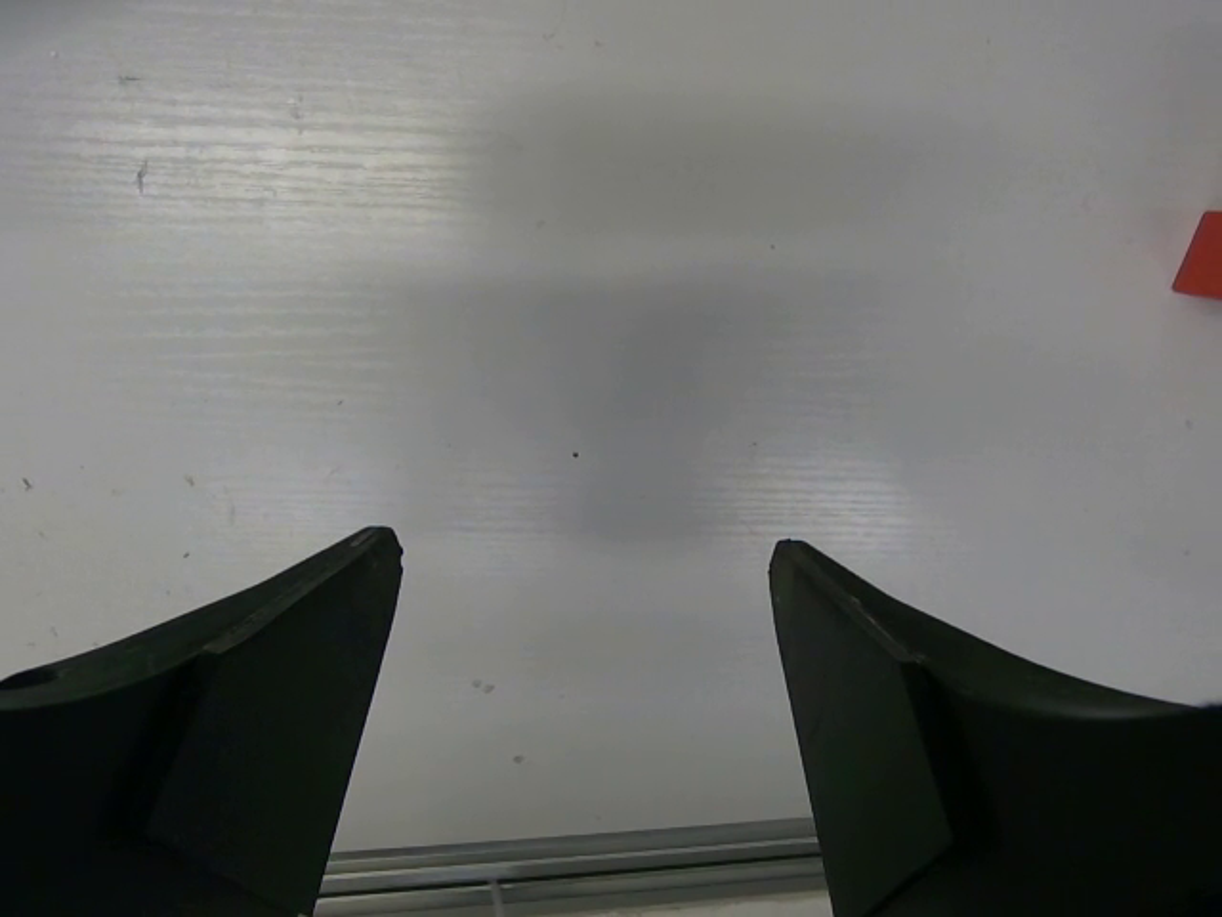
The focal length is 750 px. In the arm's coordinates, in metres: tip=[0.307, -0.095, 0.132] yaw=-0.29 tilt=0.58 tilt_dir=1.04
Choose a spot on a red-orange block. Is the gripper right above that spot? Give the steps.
Red-orange block: pixel (1198, 277)
Spot straight below the gripper: (541, 405)
Offset right in the image ~ 0.242 m
Offset up in the image ~ 0.044 m
Image right, in the arm's axes = (cos(yaw), sin(yaw)) = (cos(-0.29), sin(-0.29)) = (0.958, -0.286)
Image up, in the arm's axes = (-sin(yaw), cos(yaw)) = (0.286, 0.958)
Move = offset right * image right + offset up * image up = 0.242 * (0.958, -0.286) + 0.044 * (0.286, 0.958) = (0.244, -0.027) m
New position = tip + move = (0.307, -0.095) + (0.244, -0.027) = (0.551, -0.122) m
Distance to move = sqrt(0.244**2 + (-0.027)**2) = 0.245 m
Lined up (within 0.02 m)? 0.245 >= 0.02, so no
